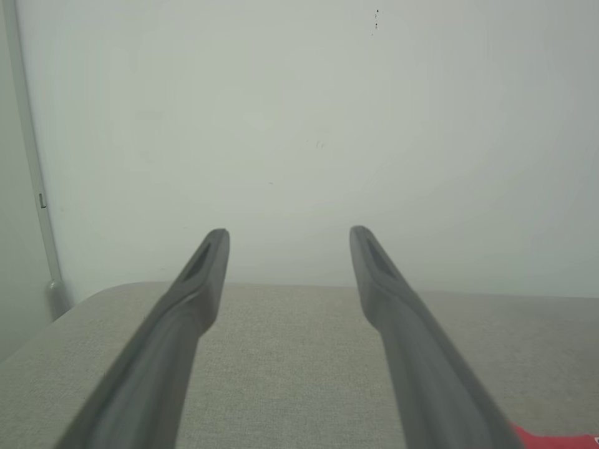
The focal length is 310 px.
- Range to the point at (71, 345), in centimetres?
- Approximately 38.9 cm.
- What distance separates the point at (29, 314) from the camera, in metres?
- Approximately 0.703 m.
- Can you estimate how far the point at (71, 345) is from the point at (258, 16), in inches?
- Approximately 25.6 in.
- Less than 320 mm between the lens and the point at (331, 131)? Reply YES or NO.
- NO.
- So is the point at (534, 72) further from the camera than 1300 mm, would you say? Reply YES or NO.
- NO.
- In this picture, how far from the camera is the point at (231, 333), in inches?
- Approximately 16.2 in.
